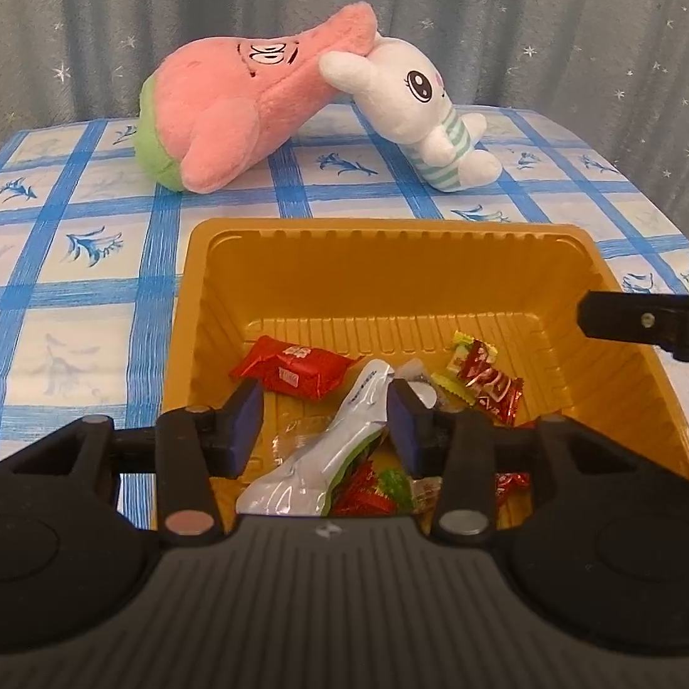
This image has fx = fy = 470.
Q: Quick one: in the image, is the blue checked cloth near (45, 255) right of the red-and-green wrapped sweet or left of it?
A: left
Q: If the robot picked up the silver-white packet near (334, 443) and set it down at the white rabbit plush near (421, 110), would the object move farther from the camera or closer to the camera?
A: farther
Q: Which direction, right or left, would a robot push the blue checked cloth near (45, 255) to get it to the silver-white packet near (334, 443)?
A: right
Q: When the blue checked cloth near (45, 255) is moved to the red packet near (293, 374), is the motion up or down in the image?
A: down
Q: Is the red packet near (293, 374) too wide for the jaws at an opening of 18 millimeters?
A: Yes
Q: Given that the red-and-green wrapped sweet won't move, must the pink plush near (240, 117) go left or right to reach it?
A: right
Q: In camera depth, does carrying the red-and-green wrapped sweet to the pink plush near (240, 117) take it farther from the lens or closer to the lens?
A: farther
